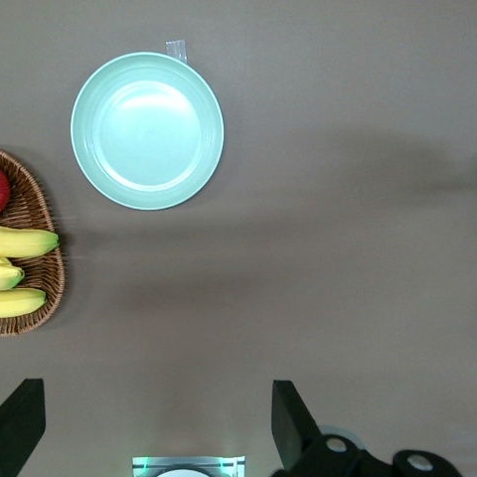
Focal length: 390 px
To fit around the plate at (146, 121), the fingers should spread 19.6 cm.
Seen from the camera, the plate at (146, 121) lies at a depth of 50.9 cm.
The camera depth at the brown woven basket is 53.5 cm.
